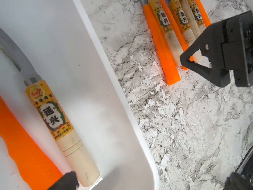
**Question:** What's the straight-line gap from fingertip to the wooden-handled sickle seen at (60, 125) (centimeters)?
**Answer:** 13 cm from the fingertips.

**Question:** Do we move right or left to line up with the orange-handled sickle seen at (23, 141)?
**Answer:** The orange-handled sickle seen at (23, 141)? left.

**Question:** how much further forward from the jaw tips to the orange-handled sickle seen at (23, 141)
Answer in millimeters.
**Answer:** 59 mm from the fingertips.

